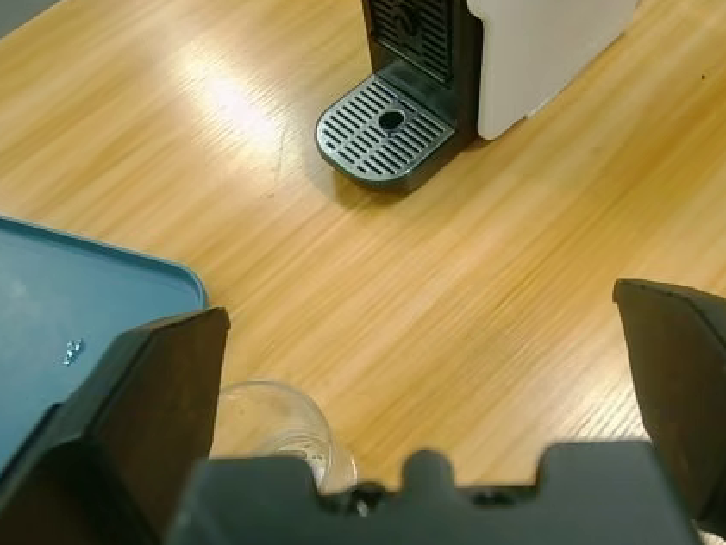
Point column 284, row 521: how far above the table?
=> approximately 9.7in
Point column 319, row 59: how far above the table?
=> approximately 0.0in
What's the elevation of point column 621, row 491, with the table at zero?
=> approximately 9.6in
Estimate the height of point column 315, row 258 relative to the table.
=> approximately 0.0in
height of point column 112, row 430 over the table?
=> approximately 8.8in
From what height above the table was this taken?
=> approximately 11.8in
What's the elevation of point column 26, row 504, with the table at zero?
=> approximately 9.1in
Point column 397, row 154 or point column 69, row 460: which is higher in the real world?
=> point column 69, row 460
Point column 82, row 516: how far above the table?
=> approximately 8.8in
